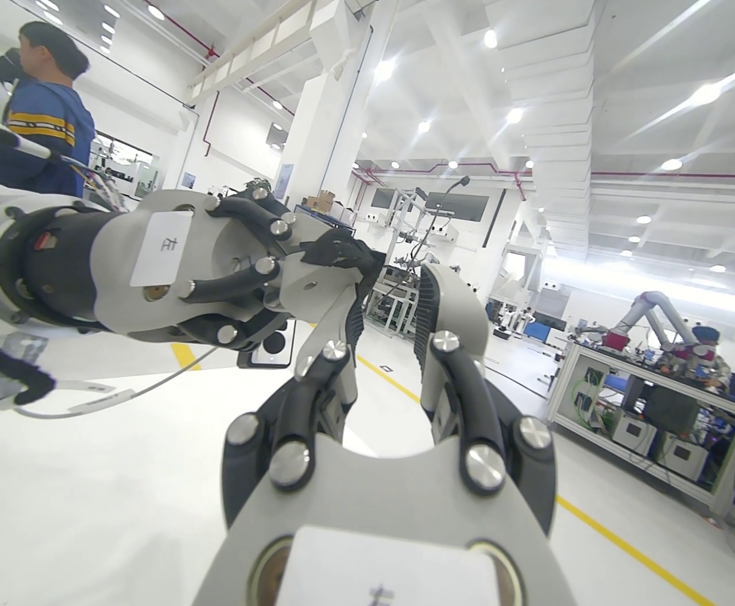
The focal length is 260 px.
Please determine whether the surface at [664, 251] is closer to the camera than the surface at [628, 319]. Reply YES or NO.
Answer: NO
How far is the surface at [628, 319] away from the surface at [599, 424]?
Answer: Looks like 1.16 m.
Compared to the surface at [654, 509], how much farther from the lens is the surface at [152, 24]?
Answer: 3.89 m farther.
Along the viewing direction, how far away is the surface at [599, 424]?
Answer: It's 2.46 m away.
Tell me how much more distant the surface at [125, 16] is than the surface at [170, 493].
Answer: 5.22 m.
